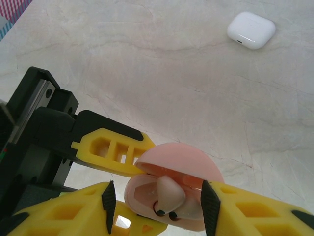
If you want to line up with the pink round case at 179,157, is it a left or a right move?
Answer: Right.
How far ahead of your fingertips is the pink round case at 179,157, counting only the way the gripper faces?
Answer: 1.1 centimeters.
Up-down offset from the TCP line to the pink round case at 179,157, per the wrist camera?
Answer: Up: 1.2 centimeters.
